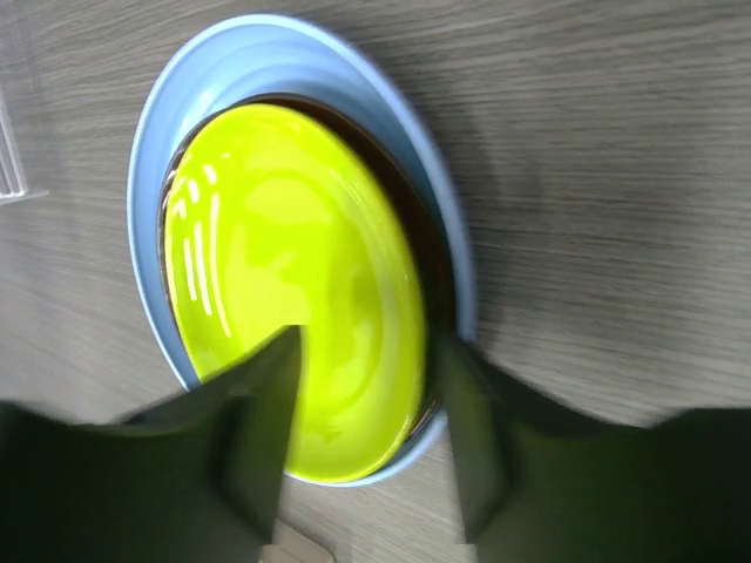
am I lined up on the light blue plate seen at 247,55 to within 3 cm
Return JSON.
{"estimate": false}
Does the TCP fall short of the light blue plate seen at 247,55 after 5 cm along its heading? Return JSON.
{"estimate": true}
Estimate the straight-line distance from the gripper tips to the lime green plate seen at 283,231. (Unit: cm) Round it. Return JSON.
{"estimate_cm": 6}
